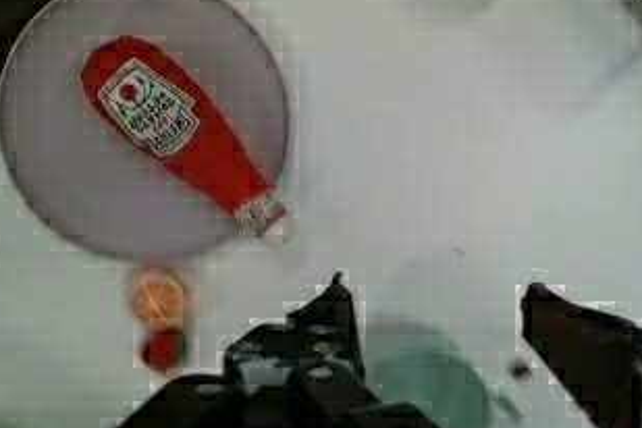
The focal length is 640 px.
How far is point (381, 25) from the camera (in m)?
0.549
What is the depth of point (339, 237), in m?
0.544
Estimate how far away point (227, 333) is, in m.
0.540
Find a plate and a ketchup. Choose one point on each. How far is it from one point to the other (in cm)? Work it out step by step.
Plate: at (55, 171), depth ~ 52.7 cm
Ketchup: at (179, 140), depth ~ 48.9 cm
Difference across the image ~ 11.2 cm
Depth difference = 52.7 - 48.9 = 3.8 cm
Total distance = sqrt(difference across the image**2 + depth difference**2) = sqrt(11.2**2 + 3.8**2) = 11.8 cm
